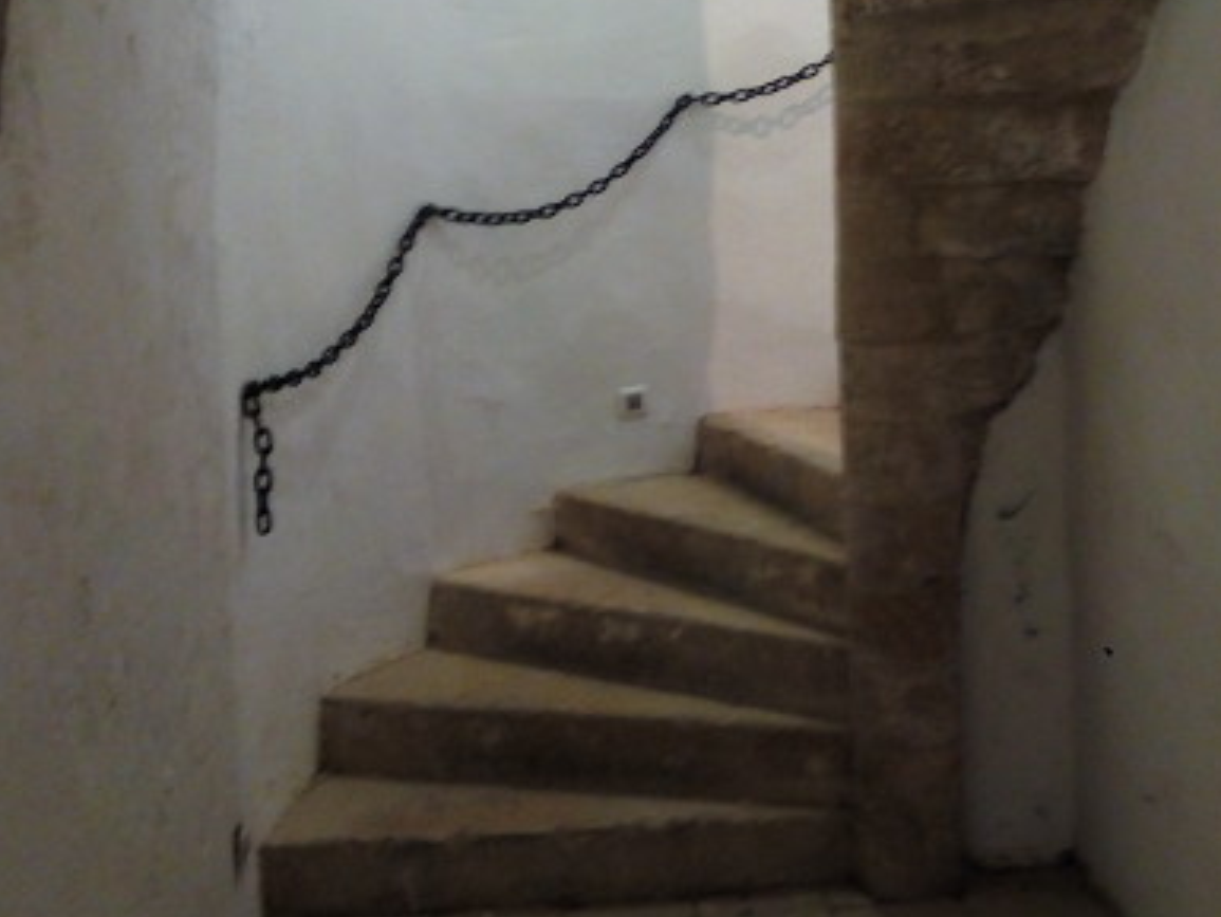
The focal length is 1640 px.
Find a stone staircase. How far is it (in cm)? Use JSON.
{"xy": [604, 702], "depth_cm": 308.7}
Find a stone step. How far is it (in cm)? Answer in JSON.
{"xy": [528, 848], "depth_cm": 287.1}
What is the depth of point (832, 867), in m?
2.93
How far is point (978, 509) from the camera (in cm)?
289.8
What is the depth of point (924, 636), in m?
2.86
